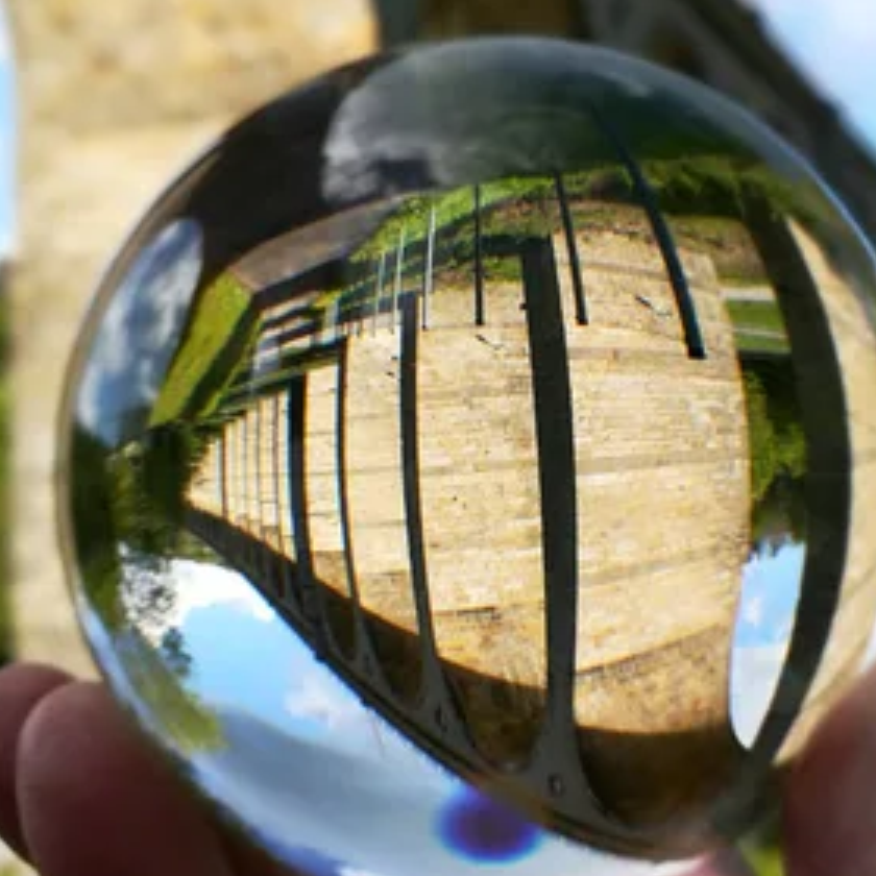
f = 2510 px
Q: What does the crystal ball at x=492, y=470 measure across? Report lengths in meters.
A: 0.080 m
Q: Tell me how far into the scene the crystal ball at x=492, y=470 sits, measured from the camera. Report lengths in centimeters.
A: 21.9 cm
